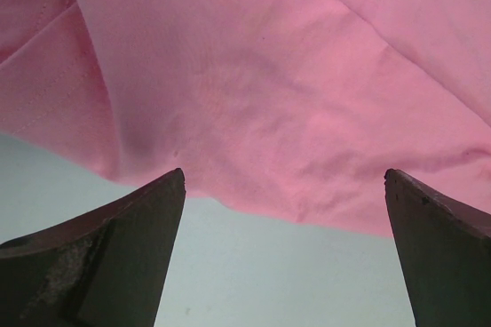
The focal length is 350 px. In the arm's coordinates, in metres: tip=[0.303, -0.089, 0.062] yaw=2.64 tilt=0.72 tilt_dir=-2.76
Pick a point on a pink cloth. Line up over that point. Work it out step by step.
Pink cloth: at (285, 60)
Going straight down, the gripper lands at: (243, 140)
Error right in the image ≈ 0.027 m
Error up in the image ≈ 0.040 m
Image right, in the arm's axes = (cos(yaw), sin(yaw)) = (cos(2.64), sin(2.64)) = (-0.877, 0.481)
Image up, in the arm's axes = (-sin(yaw), cos(yaw)) = (-0.481, -0.877)
Move = error right * image right + error up * image up = 0.027 * (-0.877, 0.481) + 0.040 * (-0.481, -0.877) = (-0.043, -0.022) m
Target = tip + move = (0.303, -0.089) + (-0.043, -0.022) = (0.260, -0.111) m
Distance to move = sqrt((-0.043)^2 + (-0.022)^2) = 0.048 m
Already lined up (within 0.02 m)? 0.048 >= 0.02, so no
